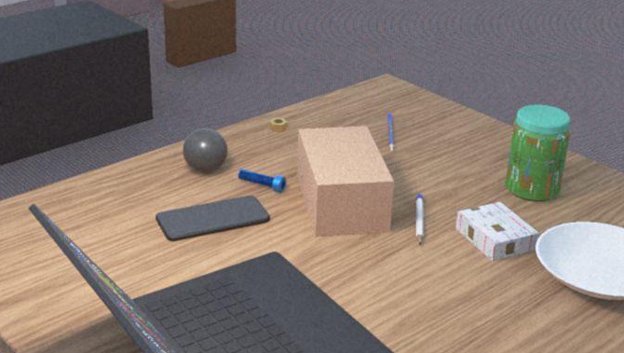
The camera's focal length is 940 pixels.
Input: Where along the depth axis is the bolt at pixel (264, 180), counting from the camera? Reply in plain English.
Output: About 1.36 m.
Input: Of the box at pixel (344, 182) and the spot at (256, 158), which sits deeper in the scene? Reply in plain English.
Output: The spot at (256, 158) sits farther back.
Input: How far into the scene is the bowl at pixel (604, 260), counting from the camera? Reply in plain English.
Output: 1.22 m from the camera.
Input: Say the depth of the phone at pixel (211, 218). Reply in plain English.
Output: It's 1.28 m away.
Input: So how far is the spot at (274, 227) from the bowl at pixel (604, 260)? Reply in plain English.
Output: roughly 0.44 m
Input: Find the distance between the spot at (190, 227) and the bolt at pixel (264, 180). Reply in plain English.
Output: Roughly 0.16 m in a straight line.
Input: How far is the box at pixel (344, 182) to the phone at pixel (211, 218)? Reply in plain English.
Output: approx 0.19 m
